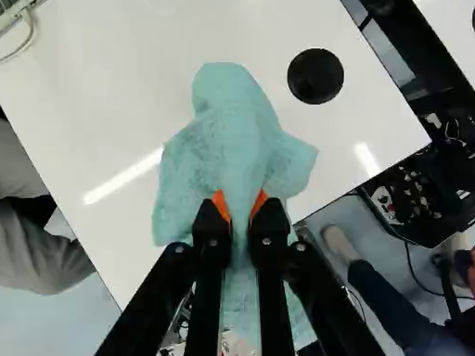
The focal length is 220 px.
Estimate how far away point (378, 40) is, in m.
0.355
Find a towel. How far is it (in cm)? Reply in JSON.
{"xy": [237, 140], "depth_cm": 15.3}
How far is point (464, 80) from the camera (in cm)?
33.0
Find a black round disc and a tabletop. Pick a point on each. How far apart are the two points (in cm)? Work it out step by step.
Black round disc: pixel (315, 75), depth: about 35.0 cm
Tabletop: pixel (112, 80), depth: about 37.7 cm
Offset in the image plane: about 33.8 cm
Depth offset = 37.7 - 35.0 = 2.7 cm
Total distance = sqrt(offset in the image plane^2 + depth offset^2) = sqrt(33.8^2 + 2.7^2) = 33.9 cm
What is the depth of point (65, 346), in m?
1.255
